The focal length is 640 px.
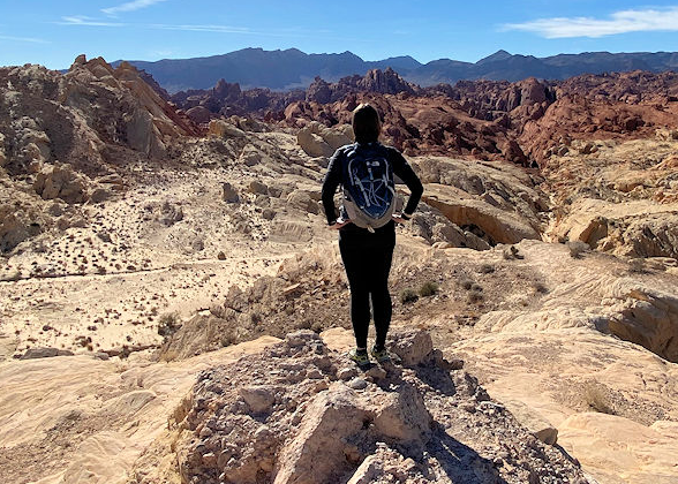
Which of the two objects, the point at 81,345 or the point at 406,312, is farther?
the point at 81,345

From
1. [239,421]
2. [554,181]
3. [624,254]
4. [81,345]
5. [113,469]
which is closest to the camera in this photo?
[239,421]

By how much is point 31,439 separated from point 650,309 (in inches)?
329

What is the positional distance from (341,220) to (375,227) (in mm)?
203

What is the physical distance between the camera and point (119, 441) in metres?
5.45

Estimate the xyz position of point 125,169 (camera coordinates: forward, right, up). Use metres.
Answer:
(23.41, -7.70, 2.66)

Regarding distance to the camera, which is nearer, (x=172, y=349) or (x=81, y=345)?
(x=172, y=349)

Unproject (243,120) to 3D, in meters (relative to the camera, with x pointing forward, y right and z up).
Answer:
(34.99, -5.19, 6.74)

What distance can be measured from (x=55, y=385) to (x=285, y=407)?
217 inches

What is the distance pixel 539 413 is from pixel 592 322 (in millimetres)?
3485

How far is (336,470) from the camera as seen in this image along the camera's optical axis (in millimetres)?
3123

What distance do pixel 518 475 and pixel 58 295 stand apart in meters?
13.9

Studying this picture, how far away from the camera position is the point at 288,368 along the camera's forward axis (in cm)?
386

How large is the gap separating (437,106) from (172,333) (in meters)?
47.5

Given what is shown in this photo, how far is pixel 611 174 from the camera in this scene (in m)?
34.8

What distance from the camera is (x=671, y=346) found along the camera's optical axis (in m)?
9.50

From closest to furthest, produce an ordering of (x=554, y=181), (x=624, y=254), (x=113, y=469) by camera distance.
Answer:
(x=113, y=469) → (x=624, y=254) → (x=554, y=181)

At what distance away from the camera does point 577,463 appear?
3959 mm

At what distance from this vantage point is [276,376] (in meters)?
3.82

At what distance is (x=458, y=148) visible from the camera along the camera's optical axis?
44938 millimetres

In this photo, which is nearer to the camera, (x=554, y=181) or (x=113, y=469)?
(x=113, y=469)

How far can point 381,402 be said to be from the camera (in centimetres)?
329

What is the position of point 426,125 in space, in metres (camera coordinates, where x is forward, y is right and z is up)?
(47.93, 6.71, 8.99)
